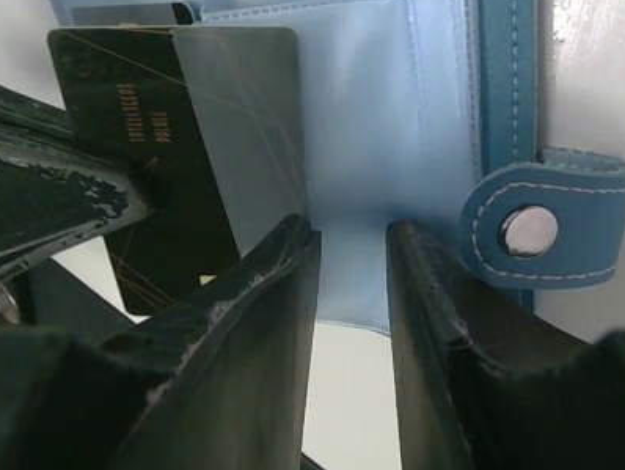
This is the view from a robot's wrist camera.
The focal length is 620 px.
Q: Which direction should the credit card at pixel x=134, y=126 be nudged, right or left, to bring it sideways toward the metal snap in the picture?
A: Right.
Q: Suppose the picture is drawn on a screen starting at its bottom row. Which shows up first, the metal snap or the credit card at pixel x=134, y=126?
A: The metal snap.
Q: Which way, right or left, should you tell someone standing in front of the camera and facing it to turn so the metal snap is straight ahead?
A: Left.
